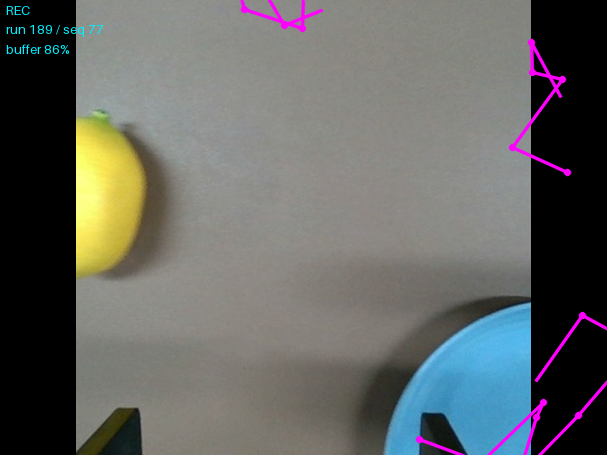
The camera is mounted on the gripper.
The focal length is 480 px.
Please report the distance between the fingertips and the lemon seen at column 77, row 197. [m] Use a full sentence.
From the fingertips, the distance to the lemon seen at column 77, row 197 comes to 0.147 metres.

